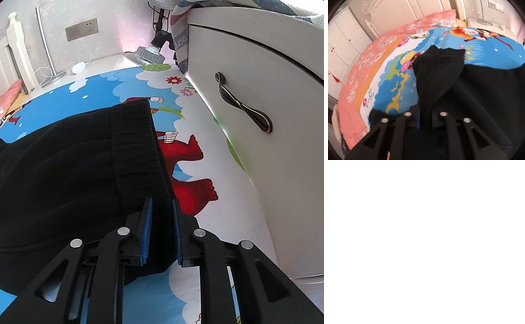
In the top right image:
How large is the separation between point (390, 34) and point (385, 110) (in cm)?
87.4

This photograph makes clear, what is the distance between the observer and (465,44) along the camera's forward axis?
23.4cm

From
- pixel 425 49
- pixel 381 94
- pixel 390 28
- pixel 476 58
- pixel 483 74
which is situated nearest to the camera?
pixel 483 74

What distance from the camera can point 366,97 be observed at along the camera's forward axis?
0.956ft

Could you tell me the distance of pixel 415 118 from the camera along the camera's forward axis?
0.073m

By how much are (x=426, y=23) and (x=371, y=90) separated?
56.7cm

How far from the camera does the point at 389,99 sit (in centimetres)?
23.8

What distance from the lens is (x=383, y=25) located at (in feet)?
2.676

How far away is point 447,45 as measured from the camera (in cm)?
26.5

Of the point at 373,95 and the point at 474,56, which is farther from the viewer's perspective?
the point at 373,95

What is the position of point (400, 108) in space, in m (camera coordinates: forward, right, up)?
(0.206, -0.076, -0.081)

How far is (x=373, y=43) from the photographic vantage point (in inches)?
36.07

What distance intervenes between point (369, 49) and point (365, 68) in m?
0.563

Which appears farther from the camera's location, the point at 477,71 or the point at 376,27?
the point at 376,27

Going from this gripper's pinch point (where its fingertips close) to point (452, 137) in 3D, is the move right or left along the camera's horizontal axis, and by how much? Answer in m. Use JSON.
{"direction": "right", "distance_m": 0.020}

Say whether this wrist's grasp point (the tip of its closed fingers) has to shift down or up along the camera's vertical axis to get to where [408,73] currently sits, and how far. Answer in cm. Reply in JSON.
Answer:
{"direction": "up", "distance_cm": 6.2}

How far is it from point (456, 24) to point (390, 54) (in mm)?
462

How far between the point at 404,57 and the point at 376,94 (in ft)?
0.694

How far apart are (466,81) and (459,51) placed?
113 mm

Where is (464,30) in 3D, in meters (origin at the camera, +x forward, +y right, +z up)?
(0.286, 0.196, 0.261)

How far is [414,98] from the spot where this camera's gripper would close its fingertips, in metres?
0.081

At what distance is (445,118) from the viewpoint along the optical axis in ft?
0.225

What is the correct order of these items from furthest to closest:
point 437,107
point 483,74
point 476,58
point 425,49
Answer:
1. point 425,49
2. point 476,58
3. point 483,74
4. point 437,107

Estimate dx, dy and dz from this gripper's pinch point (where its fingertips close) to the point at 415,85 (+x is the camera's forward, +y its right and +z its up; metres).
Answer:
(0.099, -0.034, 0.022)

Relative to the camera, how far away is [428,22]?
435mm

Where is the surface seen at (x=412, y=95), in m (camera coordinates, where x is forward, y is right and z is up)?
(0.214, -0.039, -0.039)

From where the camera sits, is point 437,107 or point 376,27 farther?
point 376,27
